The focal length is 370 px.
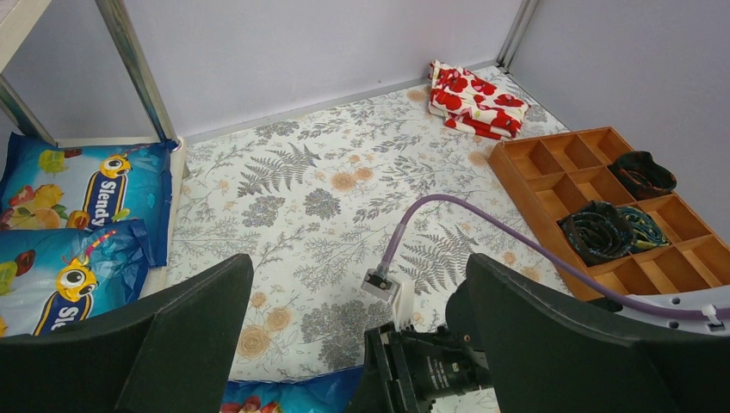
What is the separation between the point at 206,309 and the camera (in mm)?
105

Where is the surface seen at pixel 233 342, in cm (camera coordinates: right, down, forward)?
(-4.6, 4.5, 12.7)

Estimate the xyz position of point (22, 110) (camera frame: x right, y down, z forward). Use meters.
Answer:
(-0.433, -0.126, 0.461)

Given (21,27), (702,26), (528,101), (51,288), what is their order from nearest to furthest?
1. (21,27)
2. (51,288)
3. (702,26)
4. (528,101)

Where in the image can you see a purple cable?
(518, 237)

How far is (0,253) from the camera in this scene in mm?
370

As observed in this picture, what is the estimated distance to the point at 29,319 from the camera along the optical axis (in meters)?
0.340

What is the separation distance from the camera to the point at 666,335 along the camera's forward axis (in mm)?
62

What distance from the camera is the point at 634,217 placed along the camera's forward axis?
1.863 ft

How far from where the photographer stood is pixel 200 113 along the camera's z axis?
633 mm

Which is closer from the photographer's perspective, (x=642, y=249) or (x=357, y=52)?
(x=642, y=249)

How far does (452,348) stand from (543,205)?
402mm

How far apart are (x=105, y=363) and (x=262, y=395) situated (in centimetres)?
38.1

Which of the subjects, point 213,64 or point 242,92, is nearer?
point 213,64

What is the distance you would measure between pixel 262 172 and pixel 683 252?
70.8 cm

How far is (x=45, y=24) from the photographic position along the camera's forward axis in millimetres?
439

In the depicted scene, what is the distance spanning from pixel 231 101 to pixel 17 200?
1.094ft

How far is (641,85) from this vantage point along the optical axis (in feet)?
2.281
